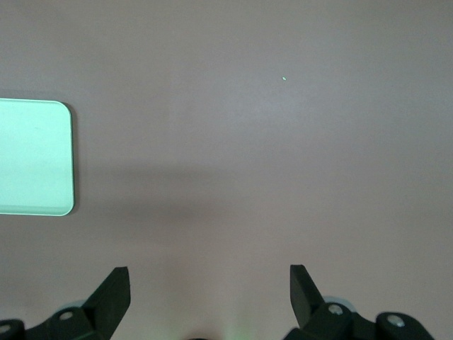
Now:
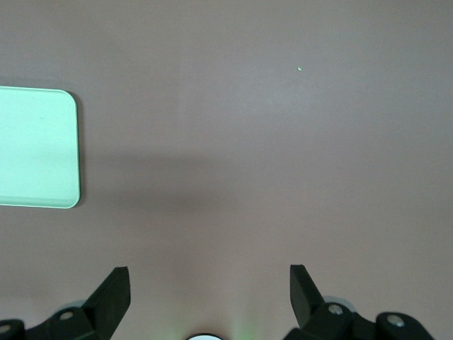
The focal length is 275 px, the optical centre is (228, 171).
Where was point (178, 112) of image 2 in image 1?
[169, 121]
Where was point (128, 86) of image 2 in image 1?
[121, 97]
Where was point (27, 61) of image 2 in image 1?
[23, 74]
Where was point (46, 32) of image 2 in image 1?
[42, 46]
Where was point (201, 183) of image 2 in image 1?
[192, 188]
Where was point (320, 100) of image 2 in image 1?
[304, 108]
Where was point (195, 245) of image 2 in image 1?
[187, 250]
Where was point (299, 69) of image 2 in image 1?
[284, 78]
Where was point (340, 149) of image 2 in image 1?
[325, 154]
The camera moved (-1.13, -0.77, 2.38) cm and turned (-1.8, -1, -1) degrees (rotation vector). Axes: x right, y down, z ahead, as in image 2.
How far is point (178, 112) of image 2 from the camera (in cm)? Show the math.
Match in image 1: (169, 121)
Lens distortion: small
Corrected for the turn = (169, 121) rotated by (1.8, 1, 1) degrees = (175, 111)
Parallax in x = 175 − 178 = -3 px, too small to triangulate
Estimated depth ≈ 59.8 cm
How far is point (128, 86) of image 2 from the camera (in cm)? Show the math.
Match in image 1: (121, 97)
Lens distortion: small
Corrected for the turn = (121, 97) rotated by (1.8, 1, 1) degrees = (127, 86)
Parallax in x = 127 − 128 = -1 px, too small to triangulate
Estimated depth ≈ 58.8 cm
